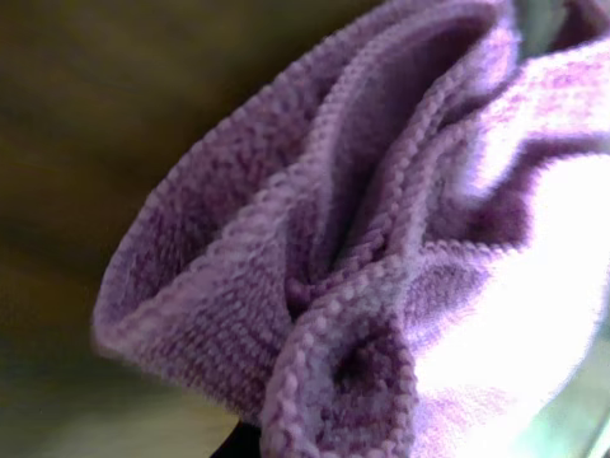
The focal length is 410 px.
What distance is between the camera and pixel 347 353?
6.8cm

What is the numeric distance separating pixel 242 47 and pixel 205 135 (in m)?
0.016

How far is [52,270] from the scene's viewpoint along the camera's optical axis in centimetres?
6.3

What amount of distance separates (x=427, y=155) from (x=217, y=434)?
8.3cm

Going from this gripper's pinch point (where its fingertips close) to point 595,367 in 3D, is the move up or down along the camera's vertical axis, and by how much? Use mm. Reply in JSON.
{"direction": "down", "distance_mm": 129}

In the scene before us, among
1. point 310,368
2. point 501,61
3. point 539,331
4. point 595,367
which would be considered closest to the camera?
point 310,368

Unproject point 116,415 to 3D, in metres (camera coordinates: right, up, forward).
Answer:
(-0.037, -0.037, 0.081)

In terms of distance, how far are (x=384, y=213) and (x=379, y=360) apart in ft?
0.080

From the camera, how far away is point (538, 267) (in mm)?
90

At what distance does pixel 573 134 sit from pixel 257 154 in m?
0.077

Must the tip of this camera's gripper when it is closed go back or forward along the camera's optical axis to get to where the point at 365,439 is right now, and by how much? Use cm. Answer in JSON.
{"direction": "back", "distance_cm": 3.6}

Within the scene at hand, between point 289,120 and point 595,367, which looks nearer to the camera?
point 289,120

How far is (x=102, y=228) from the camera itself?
6.6 cm

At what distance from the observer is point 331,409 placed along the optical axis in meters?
0.068

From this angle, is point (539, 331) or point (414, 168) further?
point (539, 331)

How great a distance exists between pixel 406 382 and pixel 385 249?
0.071 ft

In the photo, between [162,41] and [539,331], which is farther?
[539,331]

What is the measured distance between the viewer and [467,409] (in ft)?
0.365

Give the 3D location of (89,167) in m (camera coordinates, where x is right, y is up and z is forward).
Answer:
(-0.032, 0.009, 0.061)

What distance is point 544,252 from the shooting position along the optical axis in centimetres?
9.1

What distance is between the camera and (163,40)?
6.1cm

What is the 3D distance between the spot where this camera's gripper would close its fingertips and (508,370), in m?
0.058

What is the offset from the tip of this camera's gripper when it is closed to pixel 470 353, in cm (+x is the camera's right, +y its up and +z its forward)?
(4.0, 0.4, 0.2)

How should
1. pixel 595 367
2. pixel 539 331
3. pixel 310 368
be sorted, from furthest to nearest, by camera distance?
pixel 595 367
pixel 539 331
pixel 310 368

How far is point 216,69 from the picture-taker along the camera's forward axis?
6.8 cm

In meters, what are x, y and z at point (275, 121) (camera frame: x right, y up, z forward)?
(-0.005, 0.017, 0.066)

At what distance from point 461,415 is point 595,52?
0.307 ft
